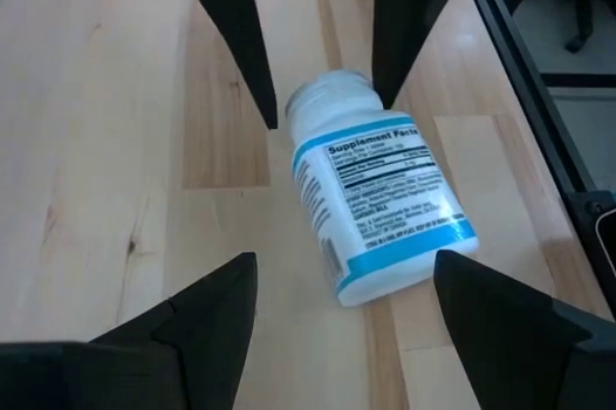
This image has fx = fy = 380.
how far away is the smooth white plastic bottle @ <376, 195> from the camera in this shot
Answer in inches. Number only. 5.0
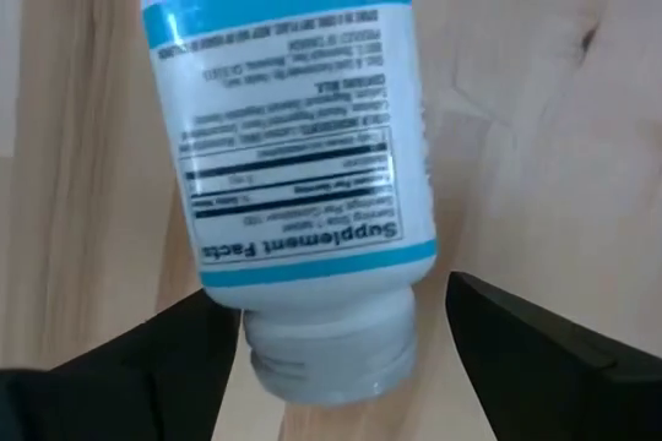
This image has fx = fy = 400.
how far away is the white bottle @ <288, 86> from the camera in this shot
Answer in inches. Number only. 2.5
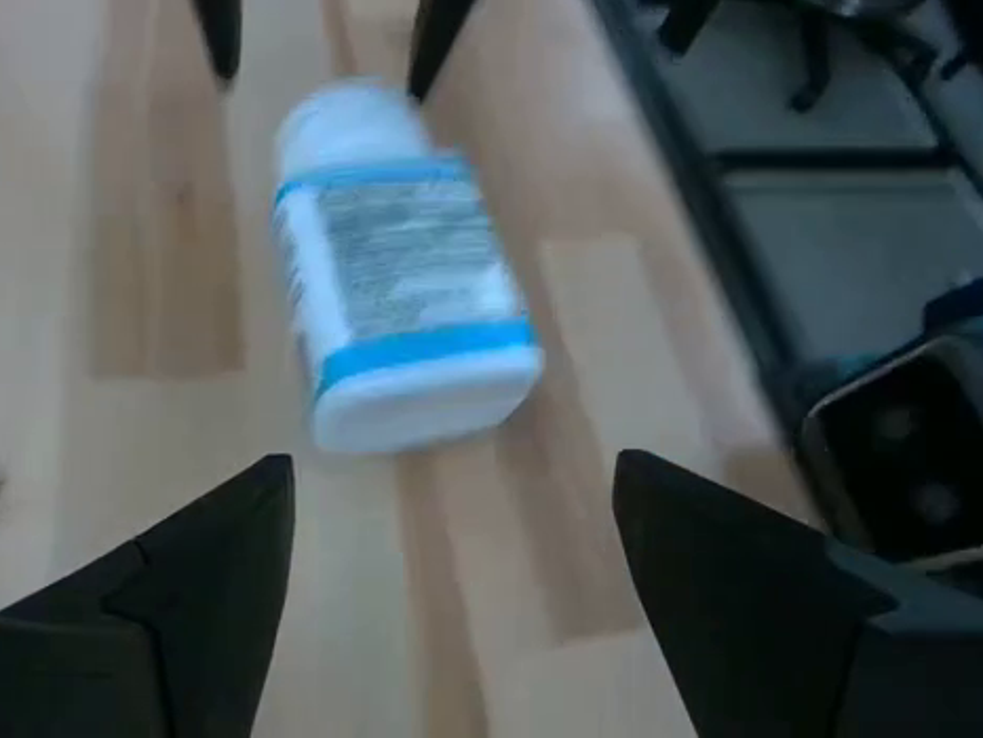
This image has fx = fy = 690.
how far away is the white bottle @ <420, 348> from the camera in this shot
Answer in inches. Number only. 5.4
